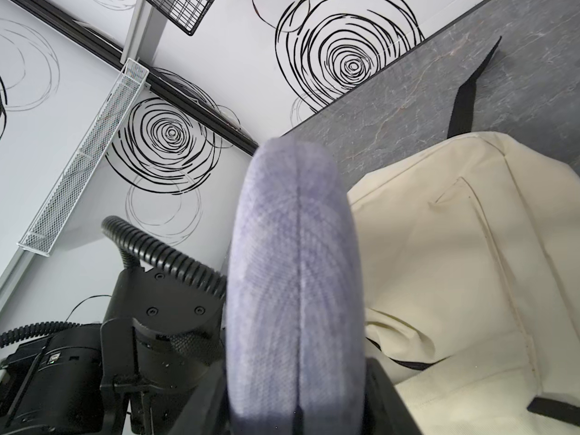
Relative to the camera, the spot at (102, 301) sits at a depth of 712 millimeters.
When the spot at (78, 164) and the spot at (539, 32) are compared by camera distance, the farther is the spot at (78, 164).
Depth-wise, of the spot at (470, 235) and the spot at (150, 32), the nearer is the spot at (470, 235).
